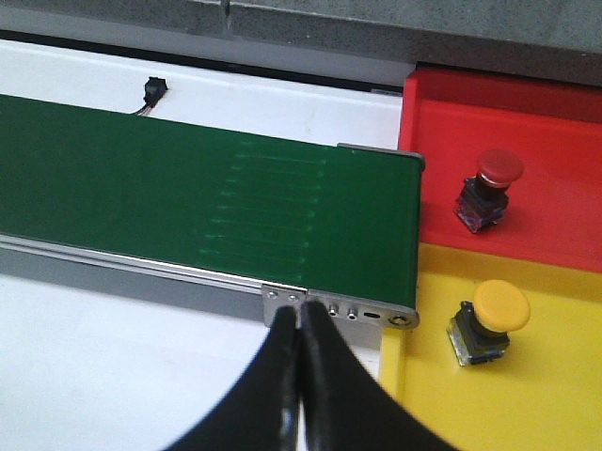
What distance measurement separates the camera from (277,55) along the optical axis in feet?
1.856

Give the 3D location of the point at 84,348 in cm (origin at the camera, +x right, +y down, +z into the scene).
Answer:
(-17.1, 10.7, 37.2)

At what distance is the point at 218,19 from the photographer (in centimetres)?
52.7

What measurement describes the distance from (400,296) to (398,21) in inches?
12.35

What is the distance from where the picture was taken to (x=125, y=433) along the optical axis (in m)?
0.335

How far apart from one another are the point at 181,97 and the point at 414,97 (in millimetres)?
274

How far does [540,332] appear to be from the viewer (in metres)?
0.385

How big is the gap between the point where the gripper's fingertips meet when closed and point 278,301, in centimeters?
23.1

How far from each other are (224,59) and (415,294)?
0.400 metres

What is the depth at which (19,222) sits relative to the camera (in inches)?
14.16

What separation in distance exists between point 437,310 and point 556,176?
0.216 metres

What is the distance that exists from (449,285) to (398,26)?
0.274m

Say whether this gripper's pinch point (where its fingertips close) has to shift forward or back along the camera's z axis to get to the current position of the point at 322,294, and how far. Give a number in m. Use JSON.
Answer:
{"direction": "forward", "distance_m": 0.211}

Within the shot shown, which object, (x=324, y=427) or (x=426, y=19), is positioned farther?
(x=426, y=19)

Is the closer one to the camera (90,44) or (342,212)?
(342,212)

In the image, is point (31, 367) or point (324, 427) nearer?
point (324, 427)

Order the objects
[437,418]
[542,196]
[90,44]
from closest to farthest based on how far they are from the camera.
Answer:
[437,418]
[542,196]
[90,44]

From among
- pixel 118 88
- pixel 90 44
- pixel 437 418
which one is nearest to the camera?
pixel 437 418

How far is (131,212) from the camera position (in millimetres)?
368

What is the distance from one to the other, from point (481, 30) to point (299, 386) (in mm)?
494

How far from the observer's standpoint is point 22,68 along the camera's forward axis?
23.21 inches

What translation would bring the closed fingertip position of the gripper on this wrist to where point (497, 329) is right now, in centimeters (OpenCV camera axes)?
(13.1, 4.6, 19.9)

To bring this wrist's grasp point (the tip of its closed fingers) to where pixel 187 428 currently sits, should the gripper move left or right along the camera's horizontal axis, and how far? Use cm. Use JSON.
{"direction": "left", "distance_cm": 8.3}

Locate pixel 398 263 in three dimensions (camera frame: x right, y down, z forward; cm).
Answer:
(7.5, 3.6, 34.5)

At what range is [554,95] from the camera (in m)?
0.522

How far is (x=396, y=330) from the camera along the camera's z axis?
351 millimetres

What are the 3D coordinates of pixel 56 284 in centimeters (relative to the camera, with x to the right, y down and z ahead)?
(-21.0, 6.1, 40.7)
